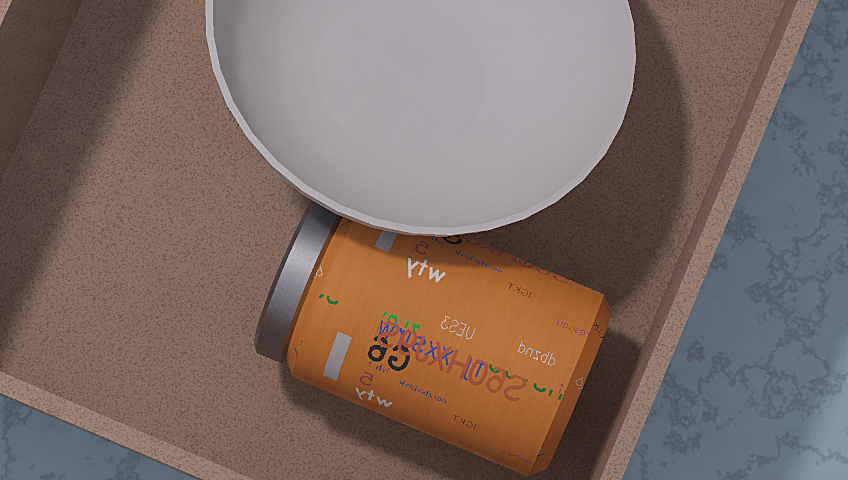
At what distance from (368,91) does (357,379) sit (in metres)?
0.13

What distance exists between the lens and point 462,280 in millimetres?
1028

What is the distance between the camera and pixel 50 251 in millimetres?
1108

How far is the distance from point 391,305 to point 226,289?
0.364 feet

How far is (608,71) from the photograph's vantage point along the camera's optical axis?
1.07 meters

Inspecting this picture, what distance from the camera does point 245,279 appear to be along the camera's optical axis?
1106 millimetres

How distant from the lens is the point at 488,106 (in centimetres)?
108.6

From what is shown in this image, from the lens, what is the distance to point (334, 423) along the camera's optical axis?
109.7cm

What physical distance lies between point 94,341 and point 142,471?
0.06 metres

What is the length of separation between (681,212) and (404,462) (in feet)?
0.53

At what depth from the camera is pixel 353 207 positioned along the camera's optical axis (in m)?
1.03

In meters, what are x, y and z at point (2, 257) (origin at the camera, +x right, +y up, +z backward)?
(-0.183, -0.008, -1.107)

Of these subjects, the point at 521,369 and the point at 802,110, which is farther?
the point at 802,110

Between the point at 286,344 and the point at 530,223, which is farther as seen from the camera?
the point at 530,223

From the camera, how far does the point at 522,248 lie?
1.11 metres

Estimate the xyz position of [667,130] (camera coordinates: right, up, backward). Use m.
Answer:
(0.106, 0.048, -1.114)

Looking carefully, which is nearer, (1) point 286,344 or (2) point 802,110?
(1) point 286,344

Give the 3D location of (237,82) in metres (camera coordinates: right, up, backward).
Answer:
(-0.076, 0.064, -1.040)

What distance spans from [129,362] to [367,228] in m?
0.14

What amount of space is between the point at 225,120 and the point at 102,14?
72mm

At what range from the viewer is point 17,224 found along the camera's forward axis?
1.11 metres
